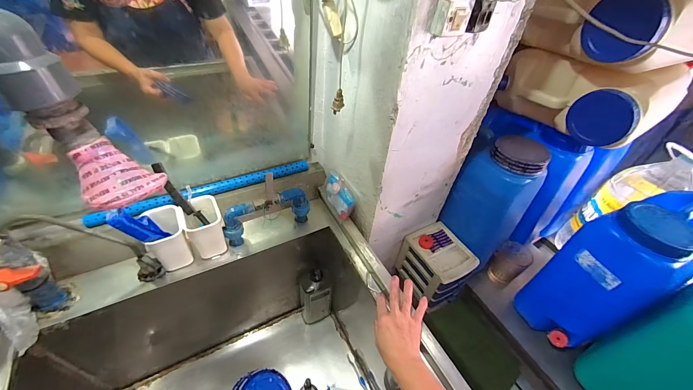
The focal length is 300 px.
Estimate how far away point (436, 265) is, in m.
0.791
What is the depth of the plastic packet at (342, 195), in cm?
74.9
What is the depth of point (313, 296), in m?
0.856
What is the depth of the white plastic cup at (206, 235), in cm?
64.5
